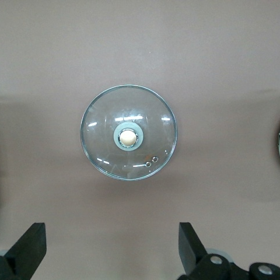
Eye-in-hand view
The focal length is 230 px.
I want to know how far the lid seen at (105, 148) is from the camera. Reply in plain English.
Seen from the camera, the lid seen at (105, 148) lies at a depth of 56.7 cm.

Find the distance between the lid seen at (105, 148) and the surface at (203, 86). Reply in plain English.
The distance of the lid seen at (105, 148) from the surface at (203, 86) is about 28.3 cm.

depth of the surface at (98, 39)
Reply in plain English.
The surface at (98, 39) has a depth from the camera of 52.5 cm.

